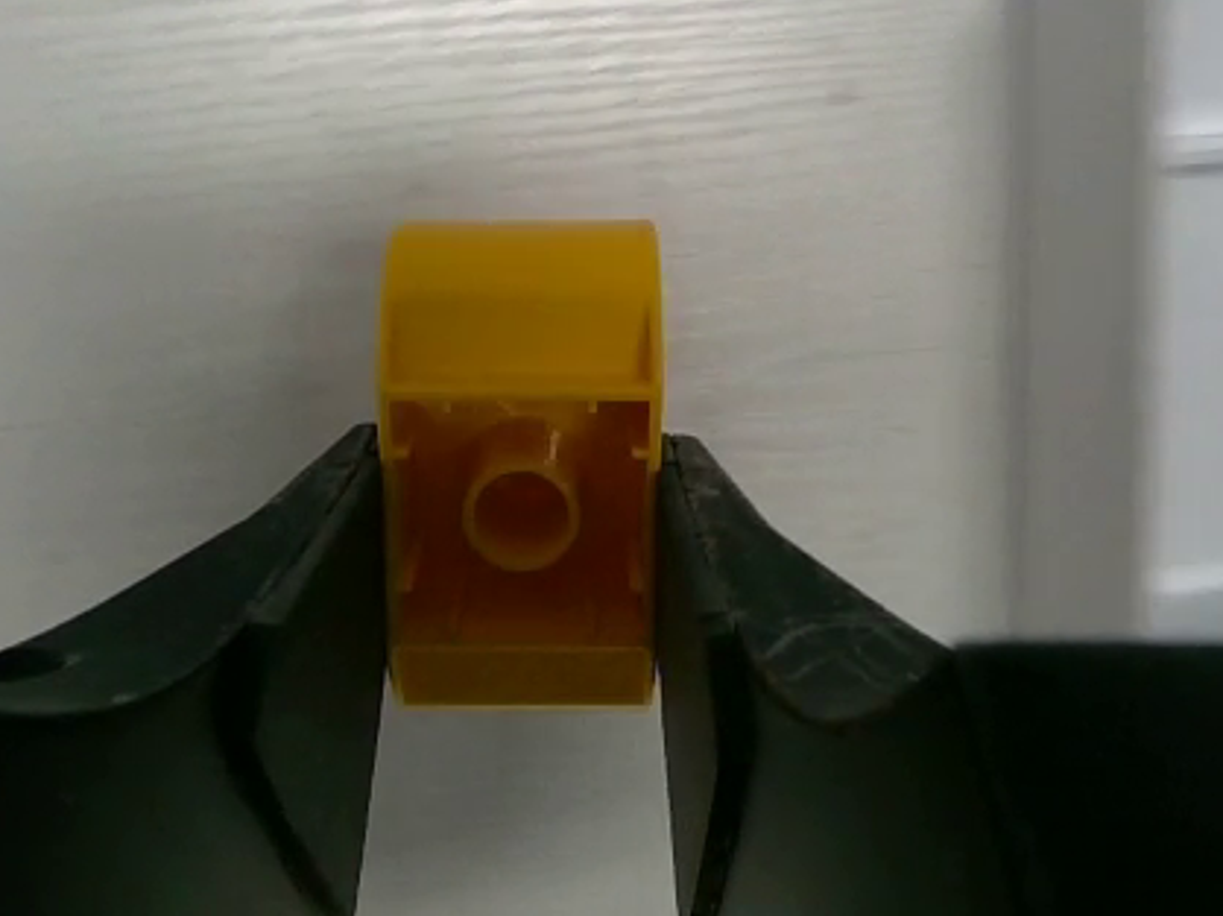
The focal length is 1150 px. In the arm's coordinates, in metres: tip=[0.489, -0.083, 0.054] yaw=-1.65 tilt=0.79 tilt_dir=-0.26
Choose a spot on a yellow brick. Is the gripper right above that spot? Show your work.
Yellow brick: at (519, 335)
Spot straight below the gripper: (527, 459)
Error right in the image ≈ -0.002 m
Error up in the image ≈ 0.018 m
Image right, in the arm's axes = (cos(yaw), sin(yaw)) = (cos(-1.65), sin(-1.65)) = (-0.079, -0.997)
Image up, in the arm's axes = (-sin(yaw), cos(yaw)) = (0.997, -0.079)
Move = error right × image right + error up × image up = -0.002 × (-0.079, -0.997) + 0.018 × (0.997, -0.079) = (0.018, 0.001) m
Goal = tip + move = (0.489, -0.083) + (0.018, 0.001) = (0.507, -0.082) m
Distance to move = √(0.018² + 0.001²) = 0.018 m
Lined up (within 0.02 m)? 0.018 < 0.02, so yes
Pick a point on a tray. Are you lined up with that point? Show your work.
Tray: at (1089, 203)
Spot straight below the gripper: (527, 459)
Error right in the image ≈ 0.092 m
Error up in the image ≈ 0.032 m
Image right, in the arm's axes = (cos(yaw), sin(yaw)) = (cos(-1.65), sin(-1.65)) = (-0.079, -0.997)
Image up, in the arm's axes = (-sin(yaw), cos(yaw)) = (0.997, -0.079)
Move = error right × image right + error up × image up = 0.092 × (-0.079, -0.997) + 0.032 × (0.997, -0.079) = (0.025, -0.094) m
Goal = tip + move = (0.489, -0.083) + (0.025, -0.094) = (0.514, -0.177) m
Distance to move = √(0.025² + (-0.094)²) = 0.097 m
Lined up (within 0.02 m)? 0.097 ≥ 0.02, so no
